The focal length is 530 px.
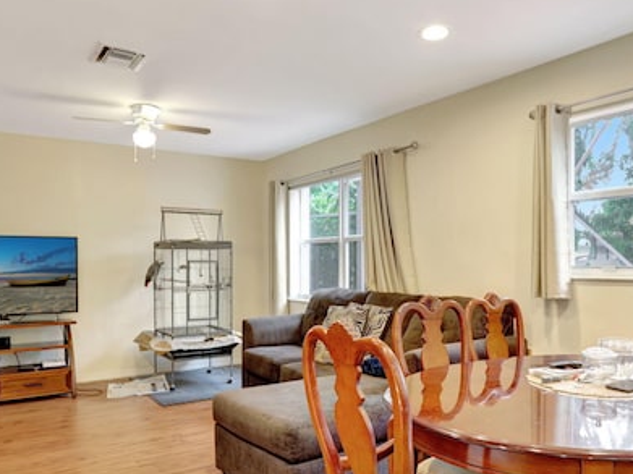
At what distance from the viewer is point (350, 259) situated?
17.5 ft

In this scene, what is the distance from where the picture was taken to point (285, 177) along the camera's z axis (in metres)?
6.16

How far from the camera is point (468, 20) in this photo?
278cm

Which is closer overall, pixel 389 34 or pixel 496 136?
pixel 389 34

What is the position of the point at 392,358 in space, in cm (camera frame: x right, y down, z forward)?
(16, 26, 112)

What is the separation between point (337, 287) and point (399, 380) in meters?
4.26

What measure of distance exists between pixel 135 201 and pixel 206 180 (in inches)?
33.5

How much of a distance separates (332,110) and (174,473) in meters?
2.99

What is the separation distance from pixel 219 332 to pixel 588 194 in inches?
148

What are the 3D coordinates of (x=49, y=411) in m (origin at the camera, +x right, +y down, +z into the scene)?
(-2.22, 1.46, 4.40)

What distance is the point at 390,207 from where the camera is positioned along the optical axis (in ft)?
14.6

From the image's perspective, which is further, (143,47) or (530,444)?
(143,47)

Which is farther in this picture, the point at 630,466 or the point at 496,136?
the point at 496,136

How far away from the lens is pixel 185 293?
6016 mm

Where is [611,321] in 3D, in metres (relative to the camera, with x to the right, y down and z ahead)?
(1.69, 0.48, 2.98)

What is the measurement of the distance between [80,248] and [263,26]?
3.60 m

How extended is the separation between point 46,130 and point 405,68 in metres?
3.49

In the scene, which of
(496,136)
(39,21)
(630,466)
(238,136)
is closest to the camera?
(630,466)

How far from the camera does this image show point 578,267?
3.21 metres

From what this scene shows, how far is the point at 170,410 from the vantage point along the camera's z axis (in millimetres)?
4420

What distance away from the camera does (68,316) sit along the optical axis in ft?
17.7

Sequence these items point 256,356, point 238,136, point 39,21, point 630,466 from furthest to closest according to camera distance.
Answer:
point 238,136
point 256,356
point 39,21
point 630,466

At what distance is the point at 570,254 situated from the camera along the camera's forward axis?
322 cm
